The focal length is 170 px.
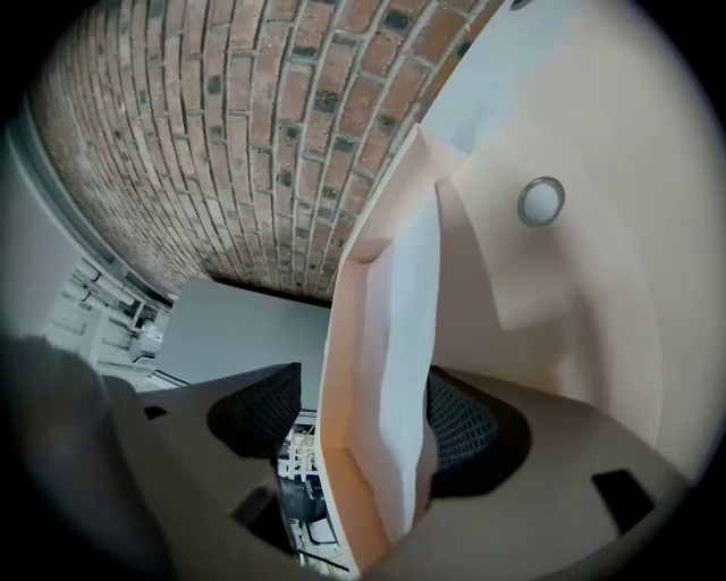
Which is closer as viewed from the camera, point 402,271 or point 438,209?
point 438,209

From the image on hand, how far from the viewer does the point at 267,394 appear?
5.4 centimetres

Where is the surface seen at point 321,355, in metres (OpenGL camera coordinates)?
(-0.200, -0.318, -0.750)

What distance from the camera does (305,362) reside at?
710 millimetres

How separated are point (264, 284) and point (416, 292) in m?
0.89

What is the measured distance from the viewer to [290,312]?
0.79 metres

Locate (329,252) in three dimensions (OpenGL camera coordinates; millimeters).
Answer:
(-124, 122, -589)

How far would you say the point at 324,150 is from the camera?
29.1 centimetres

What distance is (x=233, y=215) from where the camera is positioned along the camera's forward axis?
0.43 m

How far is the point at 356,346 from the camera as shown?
216 mm

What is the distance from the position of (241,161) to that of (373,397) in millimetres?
526

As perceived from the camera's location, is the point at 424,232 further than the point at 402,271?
No

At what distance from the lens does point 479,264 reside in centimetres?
9.8

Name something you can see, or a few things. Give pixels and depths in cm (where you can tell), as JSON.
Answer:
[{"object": "sheet", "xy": [407, 306], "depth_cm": 16.7}, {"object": "round snap", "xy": [542, 201]}]

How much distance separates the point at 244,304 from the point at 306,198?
0.61 m

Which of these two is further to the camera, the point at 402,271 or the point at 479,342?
the point at 402,271

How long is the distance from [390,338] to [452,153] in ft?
0.62

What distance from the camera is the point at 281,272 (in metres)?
0.73
